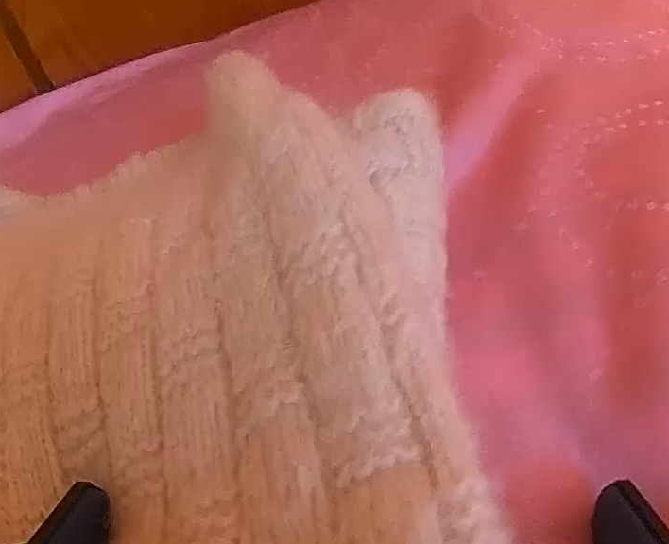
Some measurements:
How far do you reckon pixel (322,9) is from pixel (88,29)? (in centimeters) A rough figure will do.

20cm.

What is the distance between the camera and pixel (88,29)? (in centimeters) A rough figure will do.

44cm.

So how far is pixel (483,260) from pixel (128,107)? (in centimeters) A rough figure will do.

31cm.

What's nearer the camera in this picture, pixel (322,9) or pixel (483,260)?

Pixel (483,260).

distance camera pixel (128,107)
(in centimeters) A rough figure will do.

40cm.

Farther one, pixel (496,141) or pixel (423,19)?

Pixel (423,19).

